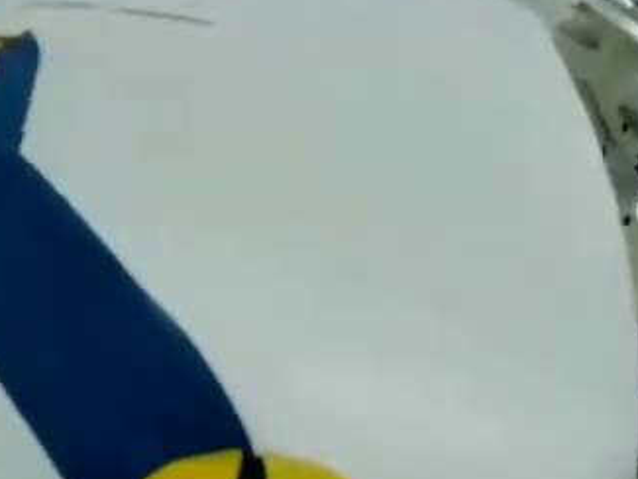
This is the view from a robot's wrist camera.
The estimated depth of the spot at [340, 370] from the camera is 7 in.
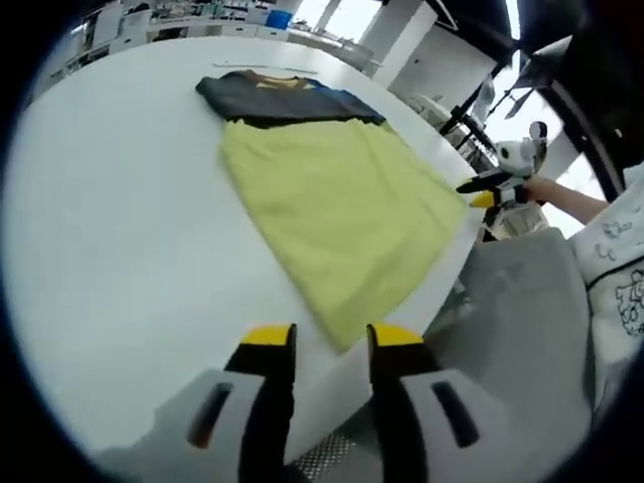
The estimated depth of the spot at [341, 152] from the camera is 10 in.
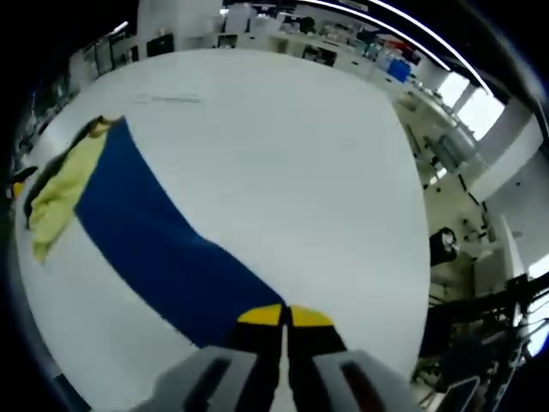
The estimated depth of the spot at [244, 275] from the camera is 6 in.
